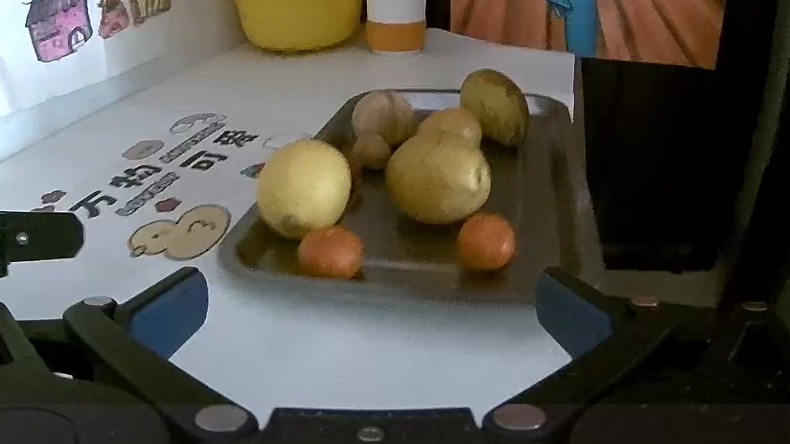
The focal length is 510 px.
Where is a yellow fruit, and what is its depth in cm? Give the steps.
Pixel: (492, 96)
Edges: (472, 73), (524, 139)
Size in pixels = √((524 - 472)² + (139 - 73)²) = 84 px
Actual size ≈ 6.9 cm
Depth = focal length × actual size / size in pixels = 510 × 6.9 / 84 = 41.9 cm
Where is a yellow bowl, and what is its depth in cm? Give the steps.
Pixel: (280, 20)
Edges: (239, 15), (361, 9)
Size in pixels = √((361 - 239)² + (15 - 9)²) = 122 px
Actual size ≈ 16.9 cm
Depth = focal length × actual size / size in pixels = 510 × 16.9 / 122 = 70.6 cm
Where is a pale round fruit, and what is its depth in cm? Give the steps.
Pixel: (303, 189)
Edges: (257, 207), (349, 168)
Size in pixels = √((349 - 257)² + (207 - 168)²) = 100 px
Actual size ≈ 5.8 cm
Depth = focal length × actual size / size in pixels = 510 × 5.8 / 100 = 29.6 cm
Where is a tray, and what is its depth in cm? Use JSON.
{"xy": [536, 179], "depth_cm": 34.8}
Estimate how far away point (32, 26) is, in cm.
41.3
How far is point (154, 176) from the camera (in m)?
0.380
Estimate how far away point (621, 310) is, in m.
0.086
